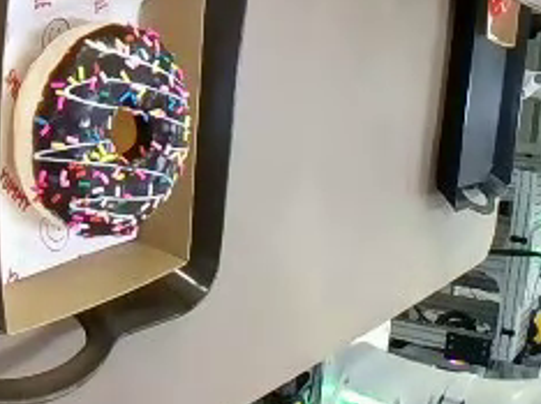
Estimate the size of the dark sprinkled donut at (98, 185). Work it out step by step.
True span: about 9.2 cm
Edges: (110, 26), (110, 234)
Apparent span = 234 - 26 = 208 px
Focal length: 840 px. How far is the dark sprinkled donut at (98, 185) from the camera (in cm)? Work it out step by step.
Distance = focal length * true span / apparent span = 840 * 9.2 / 208 = 37.2 cm
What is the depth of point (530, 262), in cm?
274.6
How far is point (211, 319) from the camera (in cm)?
52.0
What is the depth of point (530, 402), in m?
1.075
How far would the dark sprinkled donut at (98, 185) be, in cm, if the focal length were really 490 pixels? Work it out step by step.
Distance = focal length * true span / apparent span = 490 * 9.2 / 208 = 21.7 cm
